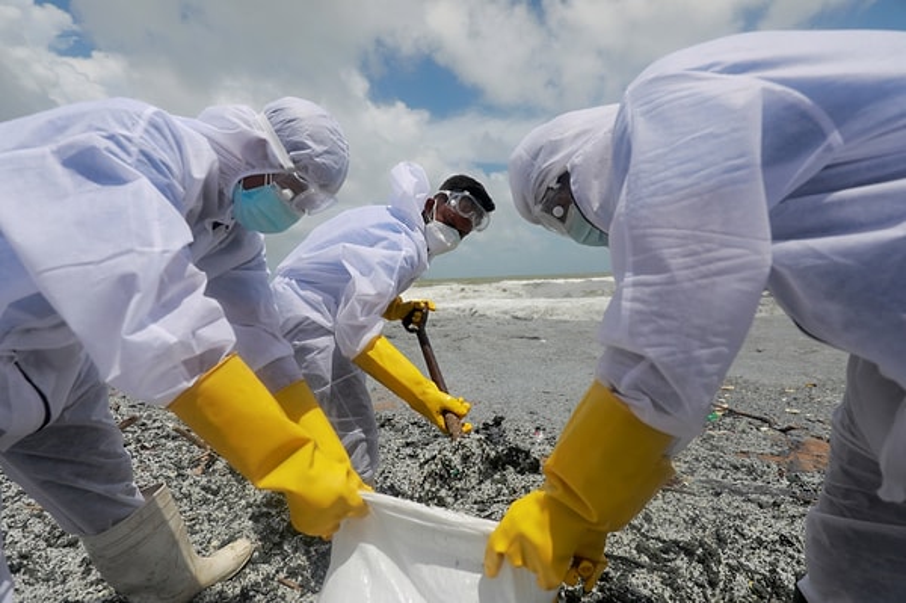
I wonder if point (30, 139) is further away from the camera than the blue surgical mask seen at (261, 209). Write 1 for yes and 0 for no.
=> 0
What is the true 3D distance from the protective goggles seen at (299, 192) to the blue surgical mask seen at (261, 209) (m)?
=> 0.10 m
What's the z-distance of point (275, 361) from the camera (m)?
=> 1.41 m
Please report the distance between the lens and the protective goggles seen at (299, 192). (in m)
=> 1.34 m
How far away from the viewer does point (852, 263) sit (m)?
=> 0.73 m
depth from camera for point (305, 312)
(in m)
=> 1.73 m
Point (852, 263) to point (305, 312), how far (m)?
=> 1.30 m
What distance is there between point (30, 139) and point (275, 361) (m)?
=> 0.64 m
